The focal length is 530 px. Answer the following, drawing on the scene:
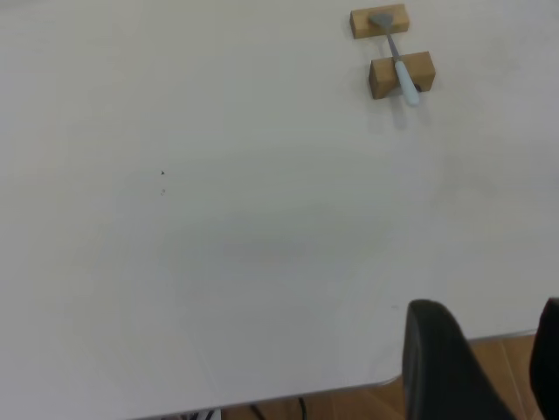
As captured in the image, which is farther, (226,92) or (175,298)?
(226,92)

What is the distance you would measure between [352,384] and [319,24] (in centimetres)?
41.5

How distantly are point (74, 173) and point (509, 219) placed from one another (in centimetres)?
44.1

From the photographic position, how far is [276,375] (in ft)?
1.512

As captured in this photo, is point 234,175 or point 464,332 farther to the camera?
point 234,175

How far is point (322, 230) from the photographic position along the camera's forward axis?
51.9 cm

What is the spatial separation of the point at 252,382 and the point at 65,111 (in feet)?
1.213

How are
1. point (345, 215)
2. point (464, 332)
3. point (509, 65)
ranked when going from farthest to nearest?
point (509, 65) > point (345, 215) > point (464, 332)

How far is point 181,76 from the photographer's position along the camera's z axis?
24.32 inches

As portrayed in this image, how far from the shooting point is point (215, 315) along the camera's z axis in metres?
0.488

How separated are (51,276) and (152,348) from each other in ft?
0.419

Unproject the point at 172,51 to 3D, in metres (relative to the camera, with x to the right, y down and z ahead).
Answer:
(-0.133, -0.195, 0.636)

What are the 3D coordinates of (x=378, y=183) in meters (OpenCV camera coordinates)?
(0.094, -0.033, 0.539)

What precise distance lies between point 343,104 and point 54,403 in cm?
40.4

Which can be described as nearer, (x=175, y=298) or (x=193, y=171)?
(x=175, y=298)

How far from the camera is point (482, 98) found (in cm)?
57.7

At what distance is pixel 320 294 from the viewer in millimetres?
491

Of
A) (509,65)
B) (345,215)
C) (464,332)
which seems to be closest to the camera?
(464,332)

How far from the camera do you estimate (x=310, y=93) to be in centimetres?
59.6

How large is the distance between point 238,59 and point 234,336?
0.323 meters

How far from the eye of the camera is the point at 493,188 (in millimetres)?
527

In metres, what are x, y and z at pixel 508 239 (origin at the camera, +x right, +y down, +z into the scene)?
(0.208, 0.021, 0.502)

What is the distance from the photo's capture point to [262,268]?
1.660 ft
